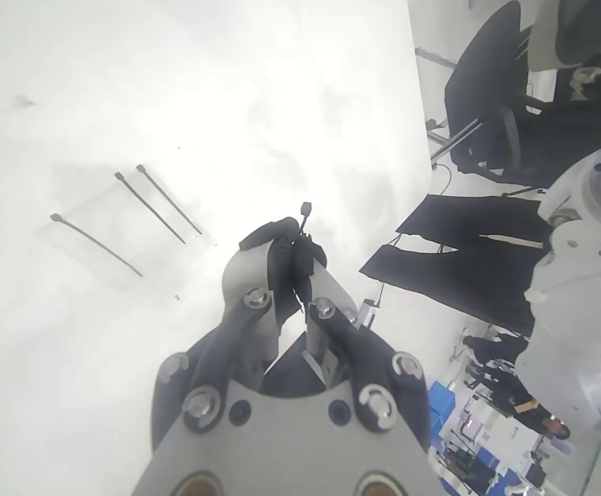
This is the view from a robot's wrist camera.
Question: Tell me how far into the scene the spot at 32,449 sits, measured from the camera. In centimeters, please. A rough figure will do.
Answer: Maybe 23 centimeters.

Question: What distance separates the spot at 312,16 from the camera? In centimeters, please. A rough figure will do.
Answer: Its depth is about 28 centimeters.

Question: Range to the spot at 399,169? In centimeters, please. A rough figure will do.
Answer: The depth is 45 centimeters.

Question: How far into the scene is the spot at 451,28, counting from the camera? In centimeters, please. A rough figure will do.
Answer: It's roughly 144 centimeters from the lens.

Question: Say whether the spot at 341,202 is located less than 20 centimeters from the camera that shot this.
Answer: no

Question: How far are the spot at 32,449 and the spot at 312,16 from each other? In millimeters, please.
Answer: 564 millimeters

